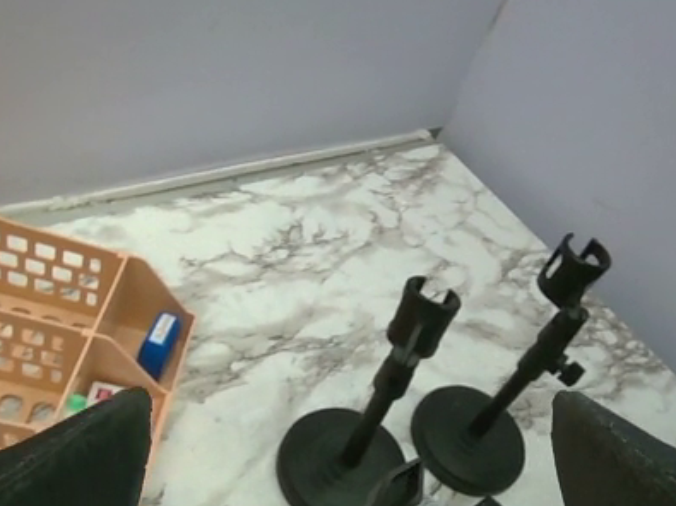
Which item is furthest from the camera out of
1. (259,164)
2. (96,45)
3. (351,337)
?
(259,164)

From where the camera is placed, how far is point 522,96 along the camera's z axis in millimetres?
910

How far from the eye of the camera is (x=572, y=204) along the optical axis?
2.904 feet

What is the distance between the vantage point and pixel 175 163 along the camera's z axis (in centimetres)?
75.0

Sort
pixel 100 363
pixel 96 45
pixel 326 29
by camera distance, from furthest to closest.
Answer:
pixel 326 29, pixel 96 45, pixel 100 363

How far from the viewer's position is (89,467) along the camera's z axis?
11.7 cm

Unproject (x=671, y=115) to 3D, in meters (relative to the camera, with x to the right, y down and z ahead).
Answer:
(0.384, -0.158, 0.762)

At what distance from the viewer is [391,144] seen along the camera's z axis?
94.0cm

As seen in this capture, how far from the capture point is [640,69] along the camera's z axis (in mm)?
778

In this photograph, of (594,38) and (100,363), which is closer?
(100,363)

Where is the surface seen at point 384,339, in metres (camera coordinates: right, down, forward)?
(0.047, 0.088, 0.674)

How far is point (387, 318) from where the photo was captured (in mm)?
698

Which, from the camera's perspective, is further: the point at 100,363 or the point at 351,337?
the point at 351,337

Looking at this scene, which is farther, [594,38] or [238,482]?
[594,38]

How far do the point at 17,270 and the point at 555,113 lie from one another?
0.660 meters

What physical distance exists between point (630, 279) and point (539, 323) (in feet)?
0.546

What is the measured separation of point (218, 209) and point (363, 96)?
0.254 m

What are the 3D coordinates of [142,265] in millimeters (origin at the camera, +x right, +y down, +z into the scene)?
(-152, 11, 536)

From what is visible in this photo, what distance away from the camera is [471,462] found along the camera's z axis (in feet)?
1.905

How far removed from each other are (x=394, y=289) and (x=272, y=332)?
0.521 feet

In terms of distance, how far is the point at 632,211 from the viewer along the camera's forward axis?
0.822 m

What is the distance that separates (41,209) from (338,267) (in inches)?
11.63

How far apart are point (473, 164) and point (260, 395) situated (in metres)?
0.558
